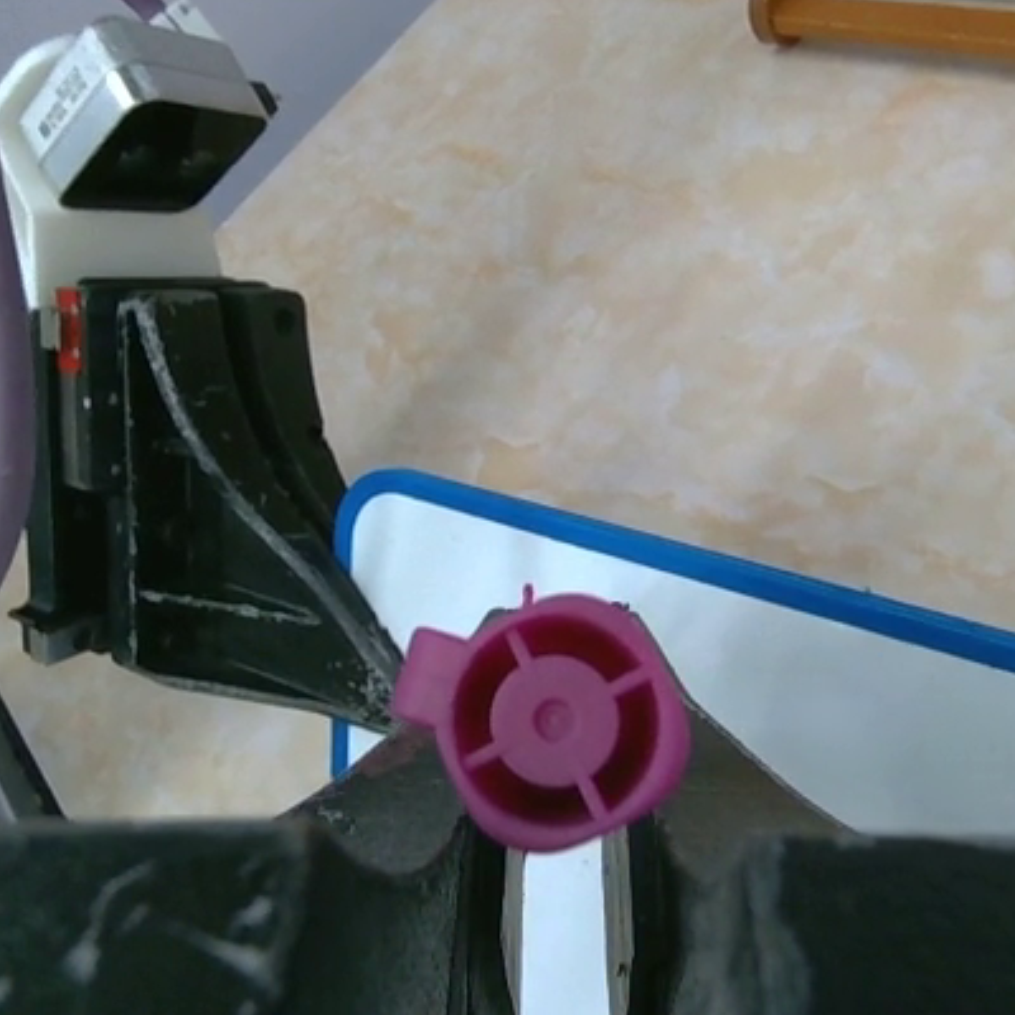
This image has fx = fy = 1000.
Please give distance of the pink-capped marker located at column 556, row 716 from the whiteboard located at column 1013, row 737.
11.4 centimetres.

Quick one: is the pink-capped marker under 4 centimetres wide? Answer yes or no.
Yes.

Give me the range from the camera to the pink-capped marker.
7.7 centimetres.

